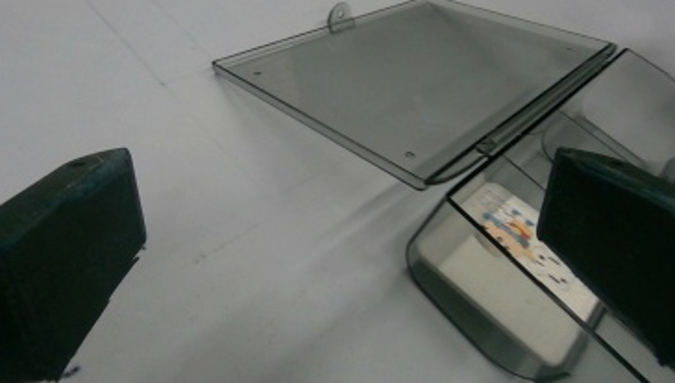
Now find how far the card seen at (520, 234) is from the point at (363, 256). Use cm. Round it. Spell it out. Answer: Six centimetres
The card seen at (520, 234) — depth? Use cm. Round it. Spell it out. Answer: Sixteen centimetres
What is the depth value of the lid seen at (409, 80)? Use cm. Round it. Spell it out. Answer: Twenty-three centimetres
